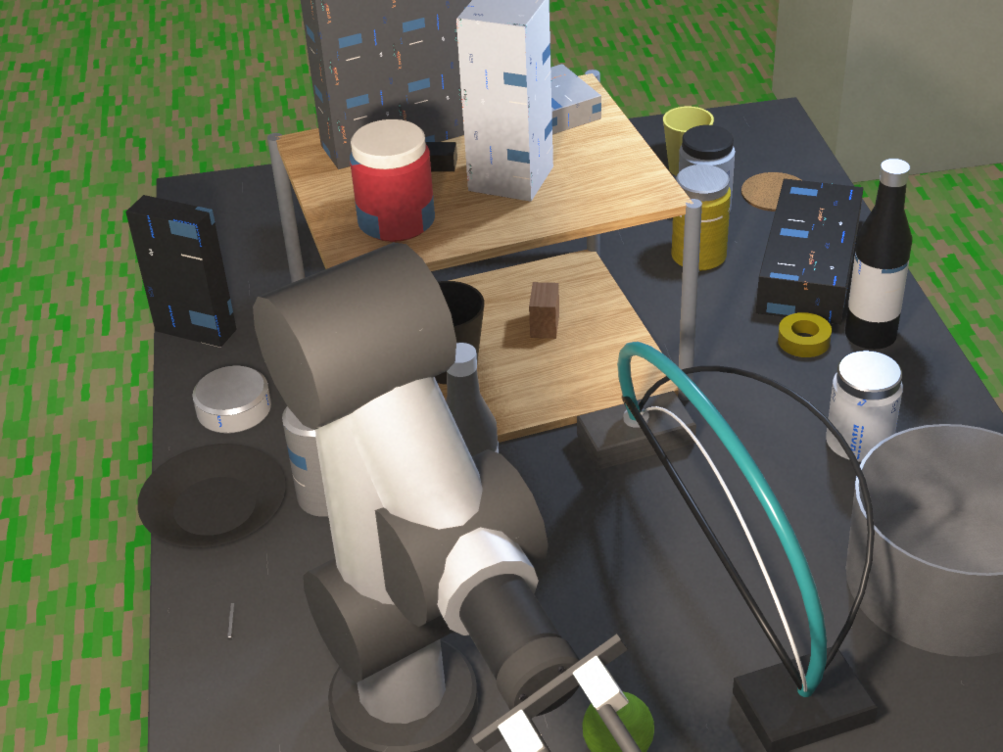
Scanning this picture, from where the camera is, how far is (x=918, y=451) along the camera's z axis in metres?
1.481

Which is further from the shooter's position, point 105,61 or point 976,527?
point 105,61

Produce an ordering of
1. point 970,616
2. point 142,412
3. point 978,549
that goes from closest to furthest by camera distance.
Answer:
point 970,616
point 978,549
point 142,412

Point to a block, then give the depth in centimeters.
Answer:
(443, 156), 157.6 centimeters

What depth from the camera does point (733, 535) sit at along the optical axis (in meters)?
1.521

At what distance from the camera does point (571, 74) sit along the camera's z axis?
1676 millimetres

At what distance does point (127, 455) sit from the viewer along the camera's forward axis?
2.976 m

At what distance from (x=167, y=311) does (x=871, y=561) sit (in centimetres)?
90.5

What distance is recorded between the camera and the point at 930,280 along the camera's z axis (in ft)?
10.827

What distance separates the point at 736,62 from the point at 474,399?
2896 millimetres

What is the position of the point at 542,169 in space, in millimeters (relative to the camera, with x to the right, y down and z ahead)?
(42, -215, 1550)

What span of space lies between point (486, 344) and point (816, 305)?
1.294 feet

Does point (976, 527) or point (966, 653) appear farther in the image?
point (976, 527)

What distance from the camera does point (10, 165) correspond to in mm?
3847

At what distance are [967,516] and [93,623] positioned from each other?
1.669 m

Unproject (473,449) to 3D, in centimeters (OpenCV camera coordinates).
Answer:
(-2.7, 7.2, 144.0)

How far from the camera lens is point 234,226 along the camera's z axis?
199.3 centimetres

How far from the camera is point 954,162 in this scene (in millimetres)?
3619
